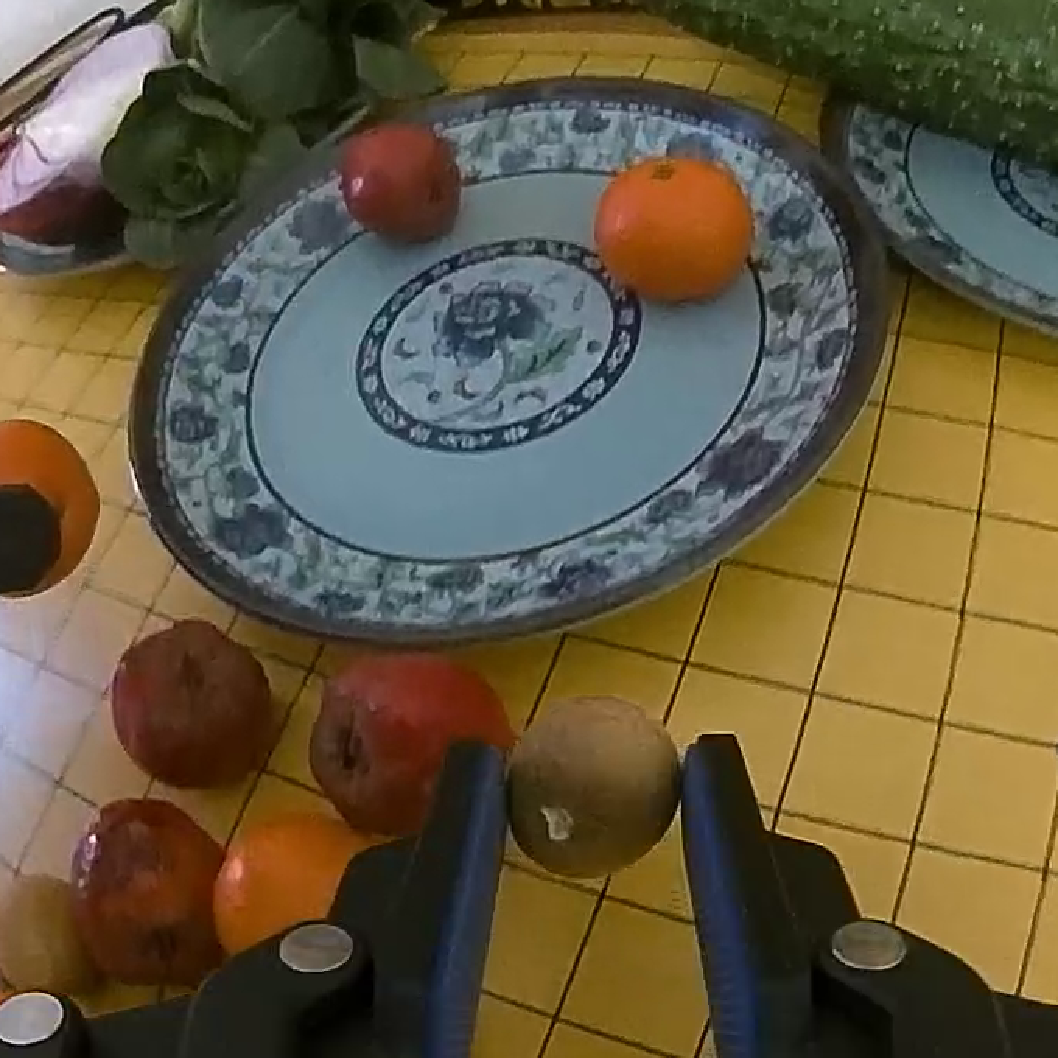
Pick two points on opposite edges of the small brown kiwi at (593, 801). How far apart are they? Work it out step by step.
Real span ≈ 2.4 cm
Opposite edges: (593, 697), (593, 878)
Span in the image = 878 - 697 = 181 px
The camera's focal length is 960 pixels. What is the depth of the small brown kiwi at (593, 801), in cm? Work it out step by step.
Distance = focal length × real span / span in the image = 960 × 2.4 / 181 = 12.7 cm
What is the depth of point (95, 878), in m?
0.134
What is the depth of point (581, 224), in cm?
23.6
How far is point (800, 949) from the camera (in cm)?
7.9
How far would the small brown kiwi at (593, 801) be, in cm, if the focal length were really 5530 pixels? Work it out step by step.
Distance = focal length × real span / span in the image = 5530 × 2.4 / 181 = 73.3 cm
